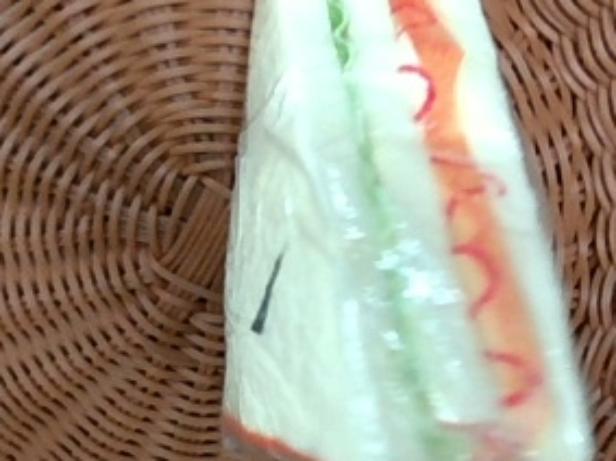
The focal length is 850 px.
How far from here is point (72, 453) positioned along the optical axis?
0.905 ft

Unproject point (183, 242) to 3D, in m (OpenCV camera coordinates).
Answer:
(-0.038, 0.004, 0.259)

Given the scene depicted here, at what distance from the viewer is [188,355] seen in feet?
0.874

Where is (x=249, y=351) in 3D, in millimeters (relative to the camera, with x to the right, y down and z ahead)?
(-11, 24, 164)

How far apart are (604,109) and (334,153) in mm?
106

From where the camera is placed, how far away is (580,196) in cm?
24.9

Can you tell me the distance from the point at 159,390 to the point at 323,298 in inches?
5.13

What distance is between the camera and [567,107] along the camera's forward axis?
245 mm

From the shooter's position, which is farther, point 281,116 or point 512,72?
point 512,72

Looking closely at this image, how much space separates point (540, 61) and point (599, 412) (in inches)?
4.13

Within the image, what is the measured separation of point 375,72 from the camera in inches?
6.85

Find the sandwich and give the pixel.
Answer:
[390,229]

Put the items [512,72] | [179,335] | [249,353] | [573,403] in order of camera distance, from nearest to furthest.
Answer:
[573,403]
[249,353]
[512,72]
[179,335]

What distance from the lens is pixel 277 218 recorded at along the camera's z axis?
16.5 centimetres

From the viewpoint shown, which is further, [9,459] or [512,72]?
[9,459]

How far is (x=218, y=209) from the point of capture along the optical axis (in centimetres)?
25.7

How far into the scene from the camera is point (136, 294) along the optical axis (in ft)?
0.863

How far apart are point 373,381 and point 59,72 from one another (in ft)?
0.492
